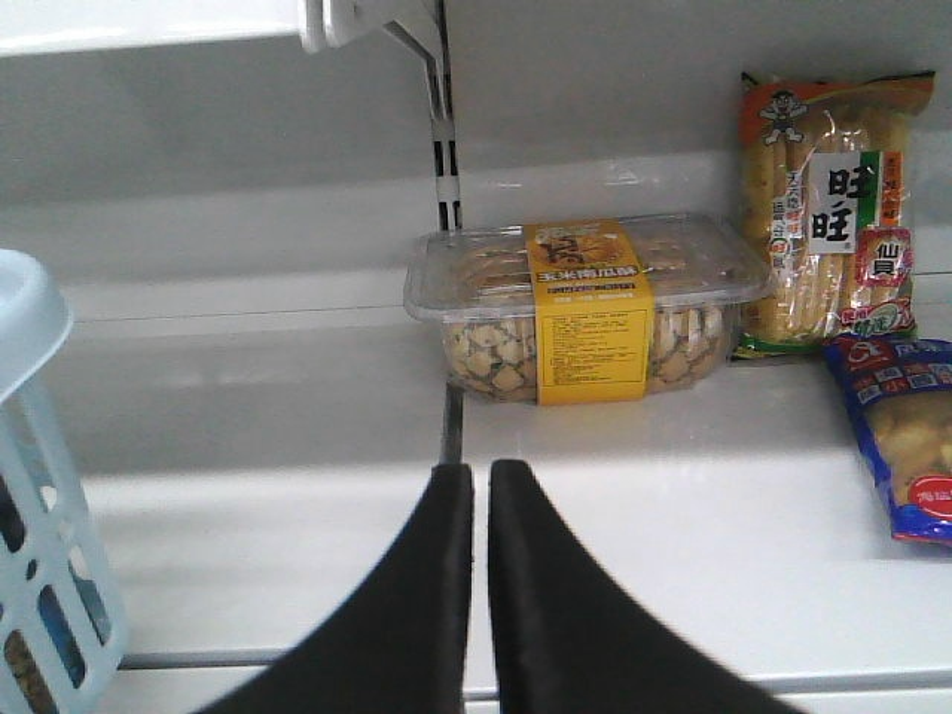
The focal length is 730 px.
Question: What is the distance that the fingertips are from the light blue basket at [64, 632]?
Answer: 9.2 in in a straight line.

